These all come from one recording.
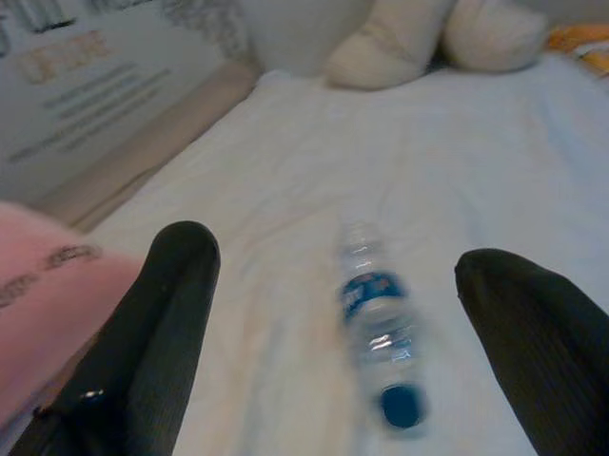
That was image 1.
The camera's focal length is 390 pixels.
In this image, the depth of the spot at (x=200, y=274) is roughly 88 millimetres.
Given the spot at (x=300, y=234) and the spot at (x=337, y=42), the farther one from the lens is the spot at (x=337, y=42).
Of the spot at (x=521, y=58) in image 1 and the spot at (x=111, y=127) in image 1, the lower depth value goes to the spot at (x=111, y=127) in image 1.
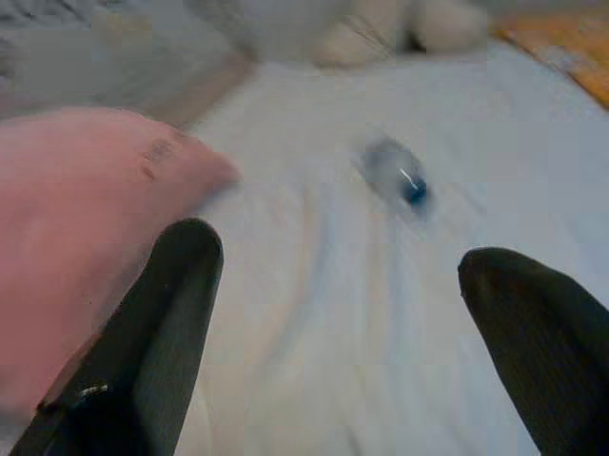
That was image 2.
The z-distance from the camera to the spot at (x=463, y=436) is 261 millimetres.
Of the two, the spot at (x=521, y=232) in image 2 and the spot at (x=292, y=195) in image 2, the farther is the spot at (x=292, y=195) in image 2.
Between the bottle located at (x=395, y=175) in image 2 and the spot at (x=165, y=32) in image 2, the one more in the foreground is the bottle located at (x=395, y=175) in image 2.
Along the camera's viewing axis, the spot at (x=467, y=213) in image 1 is 454 millimetres out.
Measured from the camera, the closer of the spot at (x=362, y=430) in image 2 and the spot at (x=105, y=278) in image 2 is the spot at (x=362, y=430) in image 2.
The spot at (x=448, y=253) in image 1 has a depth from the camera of 403 millimetres.
